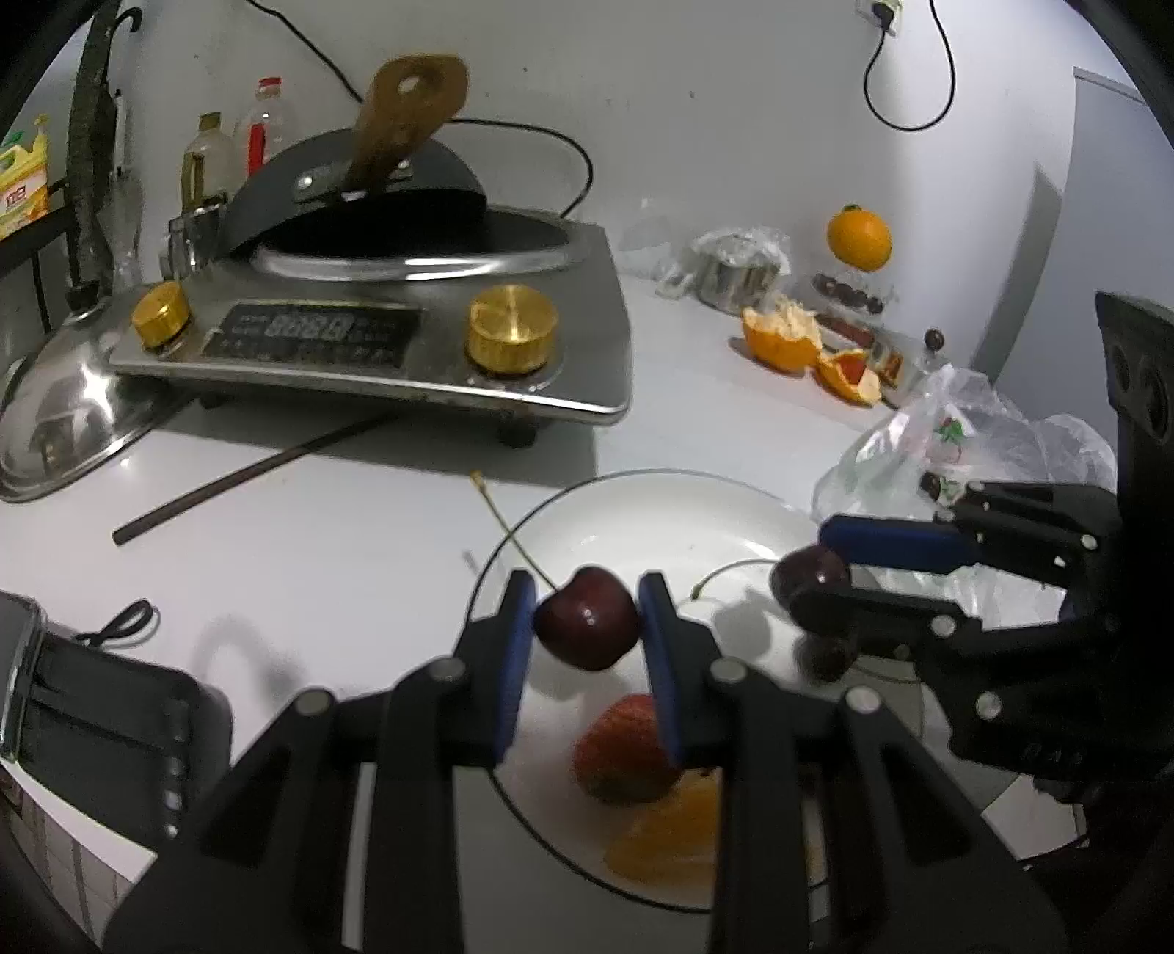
[INFO] required jaw opening for the dark cherry: 2.6 cm
[INFO] further back: the dark cherry or the induction cooker: the induction cooker
[INFO] the white plate or the orange in front: the white plate
